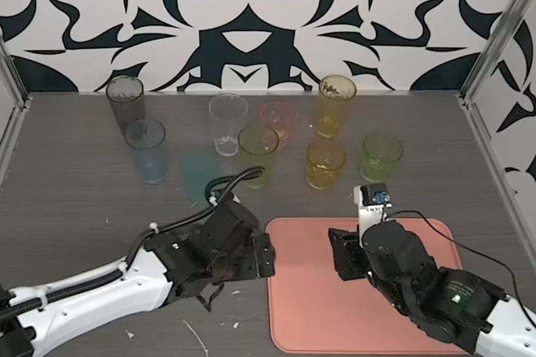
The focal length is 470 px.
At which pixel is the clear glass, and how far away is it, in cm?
(227, 112), 103.1 cm
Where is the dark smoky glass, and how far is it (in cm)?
(126, 94), 111.7 cm
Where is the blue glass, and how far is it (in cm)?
(149, 144), 95.4 cm
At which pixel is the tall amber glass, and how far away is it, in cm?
(333, 99), 104.6 cm
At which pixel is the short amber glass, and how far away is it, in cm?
(321, 171), 108.5 cm
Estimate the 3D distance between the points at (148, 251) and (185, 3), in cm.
67.6
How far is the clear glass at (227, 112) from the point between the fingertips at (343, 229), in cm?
36.8
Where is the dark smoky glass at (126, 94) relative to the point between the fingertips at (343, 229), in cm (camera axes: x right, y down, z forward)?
-43.4, -26.1, 31.3
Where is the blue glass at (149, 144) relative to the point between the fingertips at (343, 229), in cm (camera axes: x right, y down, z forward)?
-35.3, -14.4, 15.0
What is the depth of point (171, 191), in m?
1.051
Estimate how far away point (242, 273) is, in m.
0.737
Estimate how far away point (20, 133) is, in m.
1.207
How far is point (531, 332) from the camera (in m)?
0.508
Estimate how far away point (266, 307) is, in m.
0.872
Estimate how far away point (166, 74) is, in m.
1.238
